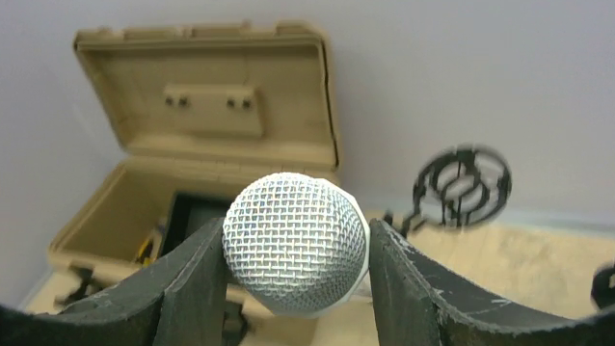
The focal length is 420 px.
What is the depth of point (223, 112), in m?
0.693
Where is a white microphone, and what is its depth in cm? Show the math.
Pixel: (294, 226)
Opposite edges: (295, 173), (297, 315)
Span in the image = √((297 − 295)² + (315 − 173)²) = 142 px
Physical span ≈ 4.6 cm
Depth = focal length × physical span ÷ span in the image = 420 × 4.6 ÷ 142 = 13.6 cm
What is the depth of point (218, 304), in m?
0.122
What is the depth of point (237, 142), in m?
0.741
